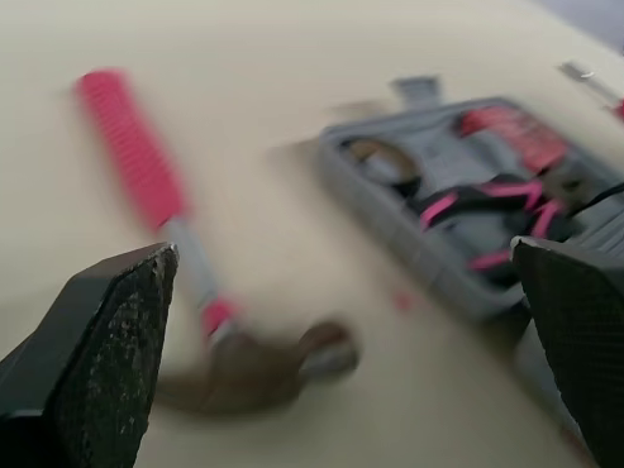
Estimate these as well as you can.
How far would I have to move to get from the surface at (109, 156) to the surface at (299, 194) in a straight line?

3 inches

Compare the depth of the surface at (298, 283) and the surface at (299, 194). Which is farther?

the surface at (299, 194)

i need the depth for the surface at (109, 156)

8 inches

